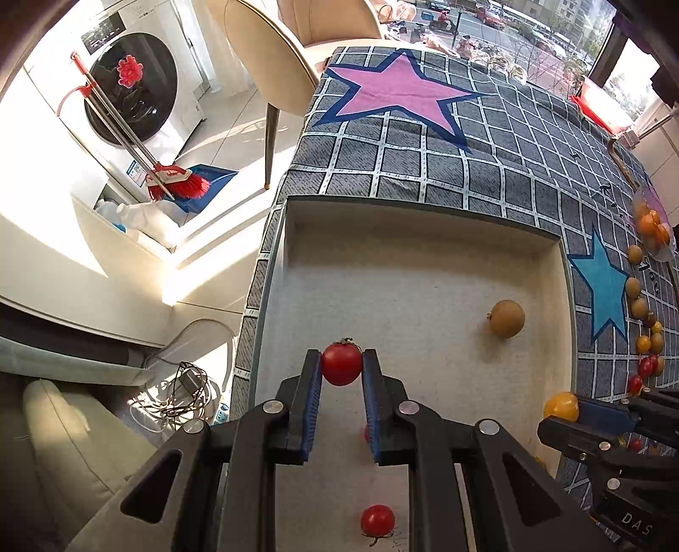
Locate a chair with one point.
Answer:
(272, 55)

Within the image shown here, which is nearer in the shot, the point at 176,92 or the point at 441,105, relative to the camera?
the point at 441,105

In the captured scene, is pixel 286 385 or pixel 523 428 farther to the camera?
pixel 523 428

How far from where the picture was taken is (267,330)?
0.486 feet

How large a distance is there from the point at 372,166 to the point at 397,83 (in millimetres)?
173

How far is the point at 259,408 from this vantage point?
7.6cm

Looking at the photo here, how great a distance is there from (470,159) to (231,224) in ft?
2.684

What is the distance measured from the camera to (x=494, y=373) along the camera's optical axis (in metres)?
0.155

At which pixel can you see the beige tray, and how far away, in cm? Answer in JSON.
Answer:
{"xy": [425, 221], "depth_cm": 17.1}

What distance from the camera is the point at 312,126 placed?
221 mm

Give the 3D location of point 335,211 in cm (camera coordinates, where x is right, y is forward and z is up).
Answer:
(-0.4, 16.9, 5.2)

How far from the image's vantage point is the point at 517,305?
148 millimetres

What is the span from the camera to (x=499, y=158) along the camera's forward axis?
21.5cm

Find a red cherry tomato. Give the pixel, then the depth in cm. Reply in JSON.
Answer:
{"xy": [342, 365], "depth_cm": 11.3}

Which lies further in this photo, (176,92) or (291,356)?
(176,92)

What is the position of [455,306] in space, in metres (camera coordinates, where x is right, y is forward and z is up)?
(0.078, 0.170, -0.012)

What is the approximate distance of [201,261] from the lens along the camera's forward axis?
0.804m

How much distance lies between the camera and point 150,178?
691 millimetres

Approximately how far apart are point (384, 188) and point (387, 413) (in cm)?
17.3

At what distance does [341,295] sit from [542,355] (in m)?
0.165
